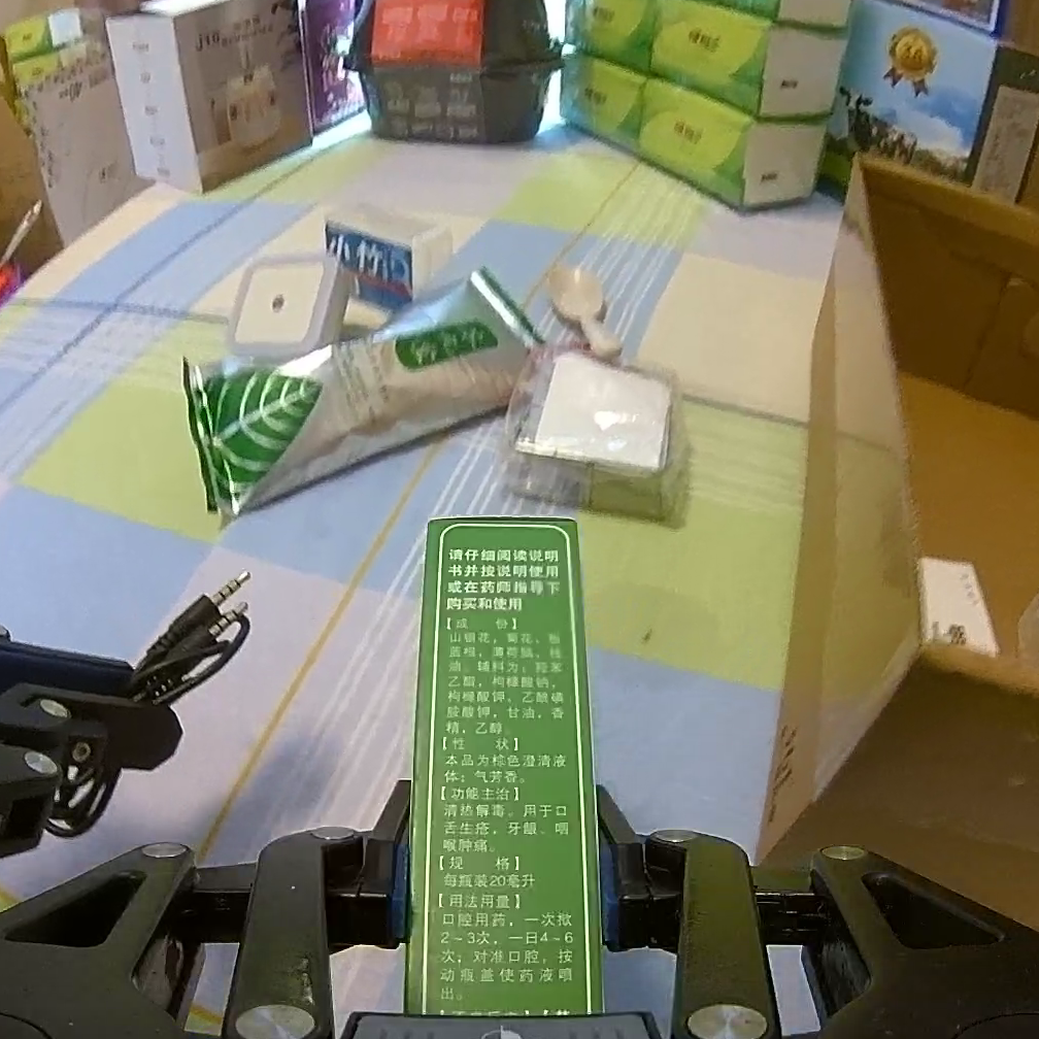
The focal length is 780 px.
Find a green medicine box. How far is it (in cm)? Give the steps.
Pixel: (504, 813)
Opposite edges: (412, 765), (593, 769)
Size in the image = sqrt((593 - 412)^2 + (769 - 765)^2) = 181 px
Physical size ≈ 2.7 cm
Depth = focal length * physical size / size in the image = 780 * 2.7 / 181 = 11.6 cm
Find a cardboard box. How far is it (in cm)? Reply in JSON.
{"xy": [212, 78], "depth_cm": 50.9}
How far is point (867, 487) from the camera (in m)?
0.198
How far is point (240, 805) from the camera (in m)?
0.252
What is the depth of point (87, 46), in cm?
102.6
